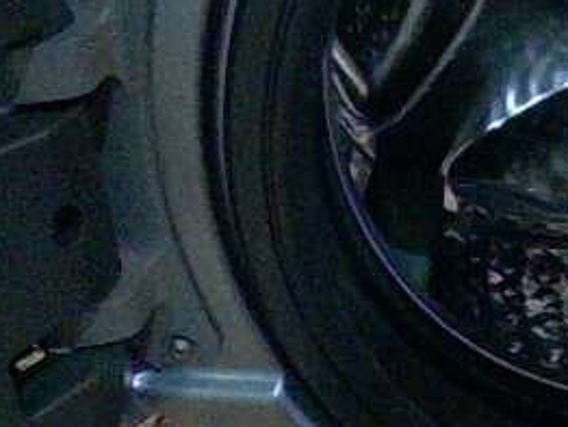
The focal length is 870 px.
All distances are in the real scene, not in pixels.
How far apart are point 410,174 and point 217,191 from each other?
0.462 m

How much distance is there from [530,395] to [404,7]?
38.0 cm

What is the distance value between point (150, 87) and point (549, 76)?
48.8cm

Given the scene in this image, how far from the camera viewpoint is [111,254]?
0.936 ft

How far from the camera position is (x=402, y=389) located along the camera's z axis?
0.330 meters

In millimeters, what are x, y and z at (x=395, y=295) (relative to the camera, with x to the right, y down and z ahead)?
(48, 35, 366)

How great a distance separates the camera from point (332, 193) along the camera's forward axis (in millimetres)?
328

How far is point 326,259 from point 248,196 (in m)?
0.043

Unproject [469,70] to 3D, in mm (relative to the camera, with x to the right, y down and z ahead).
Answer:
(149, -115, 694)

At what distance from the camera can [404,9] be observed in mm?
682

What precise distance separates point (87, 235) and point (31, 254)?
0.022 metres

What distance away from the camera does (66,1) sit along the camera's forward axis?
0.856 feet

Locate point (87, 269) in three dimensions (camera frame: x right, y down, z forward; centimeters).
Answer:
(-5.7, 1.7, 27.2)

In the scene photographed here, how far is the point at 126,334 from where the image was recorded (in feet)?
0.976

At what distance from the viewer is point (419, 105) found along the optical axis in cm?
71.4

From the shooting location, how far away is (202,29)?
0.261 meters

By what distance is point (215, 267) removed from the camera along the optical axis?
0.302m
